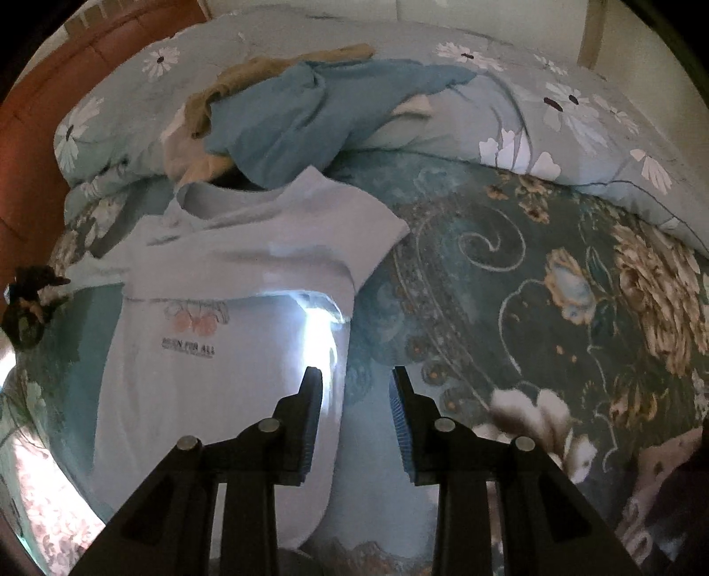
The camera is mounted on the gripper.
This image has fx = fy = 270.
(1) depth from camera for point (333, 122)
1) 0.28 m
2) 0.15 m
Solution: 1
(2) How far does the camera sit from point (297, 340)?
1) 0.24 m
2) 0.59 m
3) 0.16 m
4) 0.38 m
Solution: 1
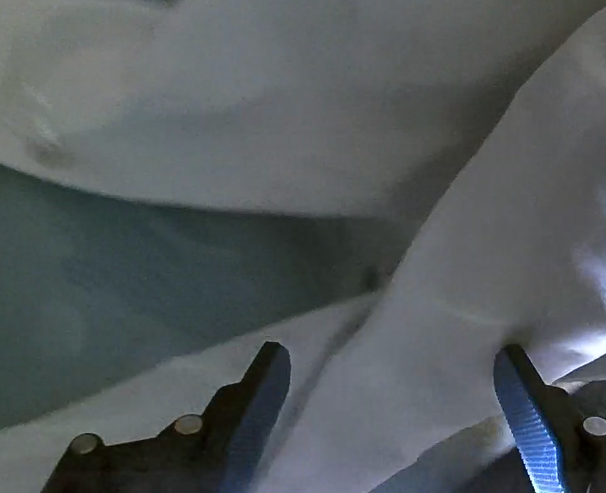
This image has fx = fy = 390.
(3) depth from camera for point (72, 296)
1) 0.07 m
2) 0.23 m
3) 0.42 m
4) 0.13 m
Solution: 4
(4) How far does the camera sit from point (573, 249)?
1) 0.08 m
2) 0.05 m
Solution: 1
